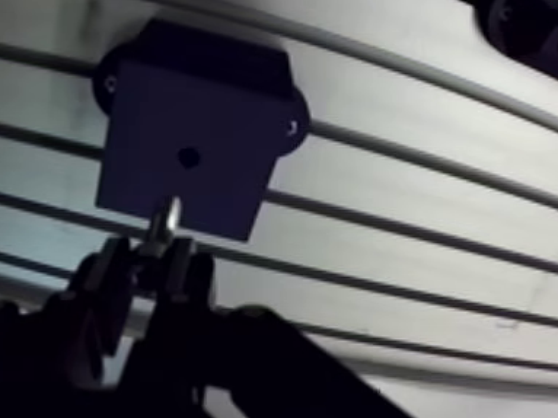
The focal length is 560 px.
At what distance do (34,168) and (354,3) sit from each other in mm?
209

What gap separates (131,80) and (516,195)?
252mm

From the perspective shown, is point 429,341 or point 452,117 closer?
point 452,117

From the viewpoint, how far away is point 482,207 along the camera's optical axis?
34.4cm

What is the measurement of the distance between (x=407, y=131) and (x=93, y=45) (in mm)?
180

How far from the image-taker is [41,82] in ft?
0.94

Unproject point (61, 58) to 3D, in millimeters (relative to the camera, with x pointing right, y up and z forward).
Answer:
(-120, 83, 286)

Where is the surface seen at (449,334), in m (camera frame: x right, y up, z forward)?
(0.132, -0.096, 0.409)

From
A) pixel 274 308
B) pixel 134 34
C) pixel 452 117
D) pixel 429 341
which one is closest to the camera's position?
pixel 134 34

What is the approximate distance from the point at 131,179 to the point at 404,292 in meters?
0.22

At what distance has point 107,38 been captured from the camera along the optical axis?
0.28 metres

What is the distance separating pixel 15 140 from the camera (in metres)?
0.31

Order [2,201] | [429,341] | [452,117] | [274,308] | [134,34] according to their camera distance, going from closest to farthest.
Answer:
[134,34]
[452,117]
[2,201]
[274,308]
[429,341]

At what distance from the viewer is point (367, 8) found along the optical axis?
273 millimetres

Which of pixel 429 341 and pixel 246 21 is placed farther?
pixel 429 341

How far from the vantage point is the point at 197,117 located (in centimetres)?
22.9

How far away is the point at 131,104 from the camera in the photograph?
0.22 metres

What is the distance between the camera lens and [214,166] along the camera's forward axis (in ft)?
0.80

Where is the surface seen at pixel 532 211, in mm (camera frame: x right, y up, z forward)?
(170, -2, 348)

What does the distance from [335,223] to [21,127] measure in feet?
0.66

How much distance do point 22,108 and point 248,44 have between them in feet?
0.45

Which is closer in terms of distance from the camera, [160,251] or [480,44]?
[160,251]

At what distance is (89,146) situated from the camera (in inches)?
12.44
